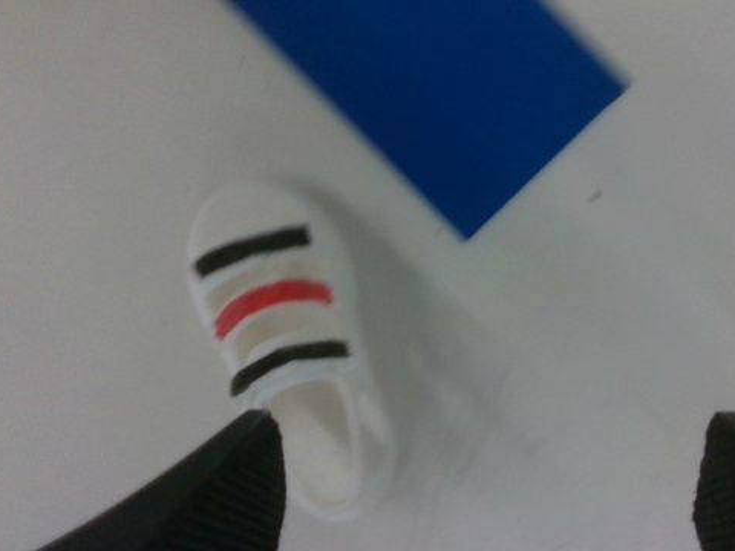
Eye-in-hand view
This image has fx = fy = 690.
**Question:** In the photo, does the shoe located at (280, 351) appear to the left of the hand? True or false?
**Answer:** True

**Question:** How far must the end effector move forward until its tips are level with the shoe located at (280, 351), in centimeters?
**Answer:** Still 9.5 centimeters.

